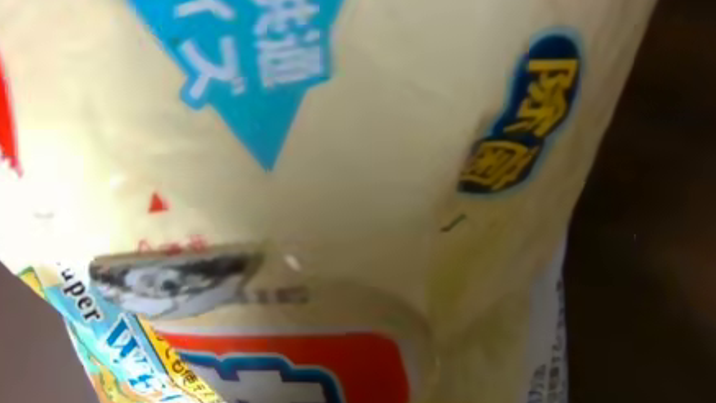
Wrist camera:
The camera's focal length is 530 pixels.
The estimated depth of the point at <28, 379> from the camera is 15.3 centimetres.
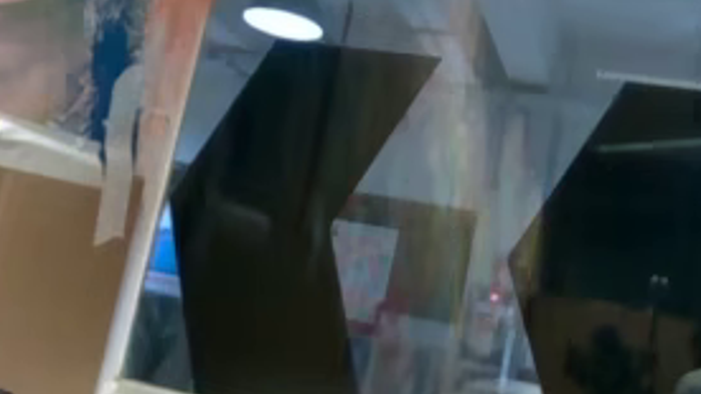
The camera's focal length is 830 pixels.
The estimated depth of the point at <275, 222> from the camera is 95.0 centimetres.
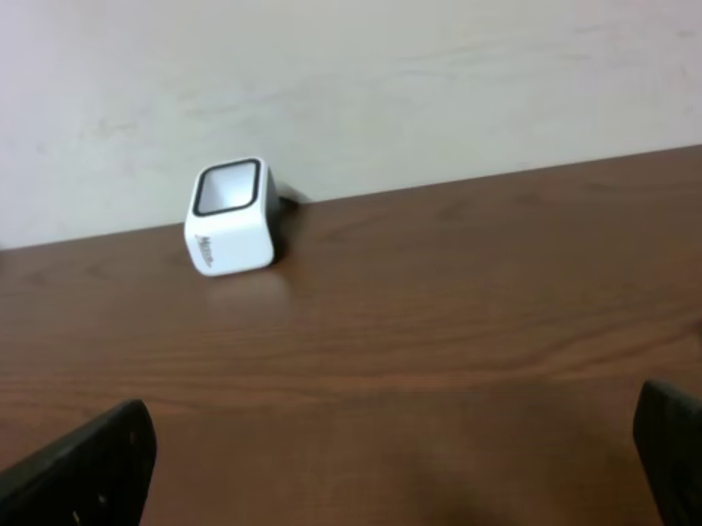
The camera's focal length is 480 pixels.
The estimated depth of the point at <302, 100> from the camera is 54.8 centimetres.
